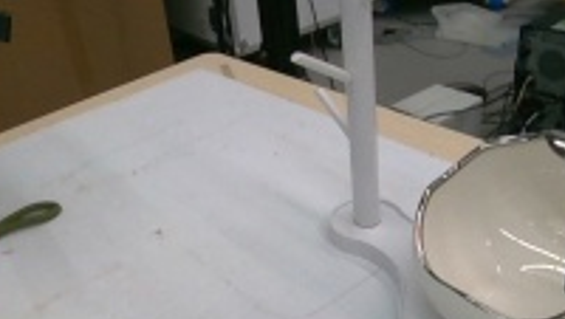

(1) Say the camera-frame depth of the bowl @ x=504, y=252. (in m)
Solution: about 0.39 m
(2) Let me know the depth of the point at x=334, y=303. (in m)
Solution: about 0.43 m
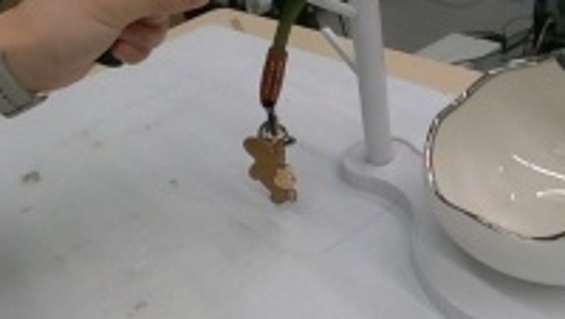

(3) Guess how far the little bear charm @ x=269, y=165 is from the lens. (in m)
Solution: about 0.43 m
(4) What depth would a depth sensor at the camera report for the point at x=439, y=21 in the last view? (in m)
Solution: about 2.54 m
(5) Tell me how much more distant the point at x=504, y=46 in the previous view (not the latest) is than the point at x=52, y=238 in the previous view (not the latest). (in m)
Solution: about 2.16 m
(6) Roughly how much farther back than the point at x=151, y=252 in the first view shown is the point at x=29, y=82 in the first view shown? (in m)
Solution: about 1.50 m
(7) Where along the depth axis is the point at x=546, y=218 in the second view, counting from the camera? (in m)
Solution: about 0.37 m
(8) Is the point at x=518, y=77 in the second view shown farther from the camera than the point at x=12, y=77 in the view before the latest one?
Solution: nope
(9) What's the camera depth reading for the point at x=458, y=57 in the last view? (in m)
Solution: about 2.19 m
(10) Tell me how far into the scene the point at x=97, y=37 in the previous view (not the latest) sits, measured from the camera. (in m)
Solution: about 2.07 m
